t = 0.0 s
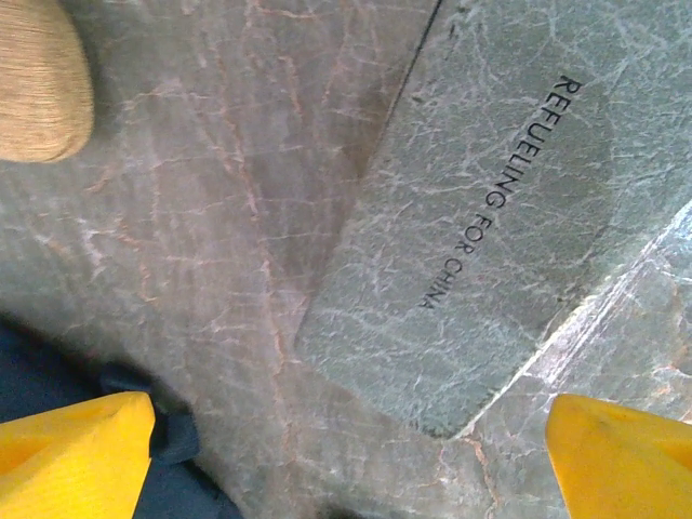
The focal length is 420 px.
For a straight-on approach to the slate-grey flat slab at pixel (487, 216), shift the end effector 0.03m right and 0.04m up.
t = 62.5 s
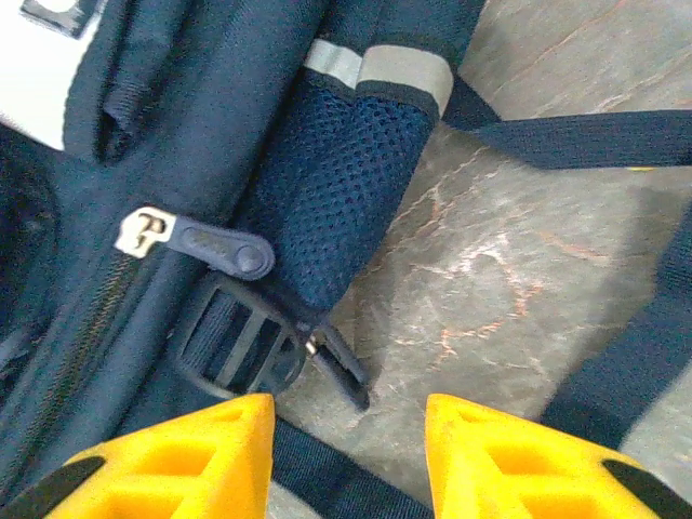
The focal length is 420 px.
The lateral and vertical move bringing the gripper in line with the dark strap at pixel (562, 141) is 0.08m right and 0.04m up.
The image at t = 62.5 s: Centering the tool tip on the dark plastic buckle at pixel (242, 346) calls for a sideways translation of 0.03m left.
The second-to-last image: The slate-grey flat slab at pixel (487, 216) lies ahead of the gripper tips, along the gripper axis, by 0.03m.
